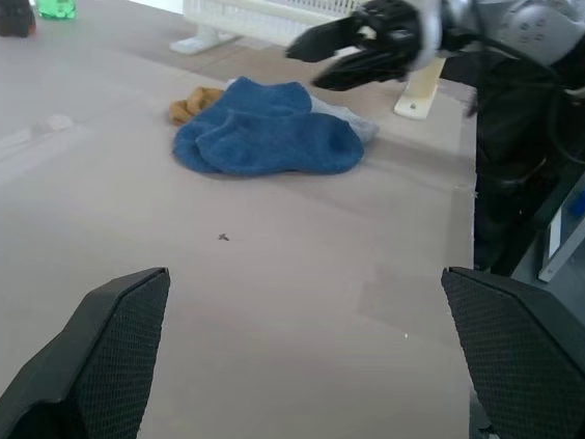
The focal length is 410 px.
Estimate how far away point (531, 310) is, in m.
0.070
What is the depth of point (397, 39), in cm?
32.4
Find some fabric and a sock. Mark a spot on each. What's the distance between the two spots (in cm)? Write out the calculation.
Fabric: pixel (260, 130), depth: about 38.8 cm
Sock: pixel (313, 142), depth: about 38.4 cm
Offset across the image: about 5.2 cm
Depth offset = 38.8 - 38.4 = 0.4 cm
Distance = sqrt(offset across the image^2 + depth offset^2) = sqrt(5.2^2 + 0.4^2) = 5.2 cm
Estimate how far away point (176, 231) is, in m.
0.284
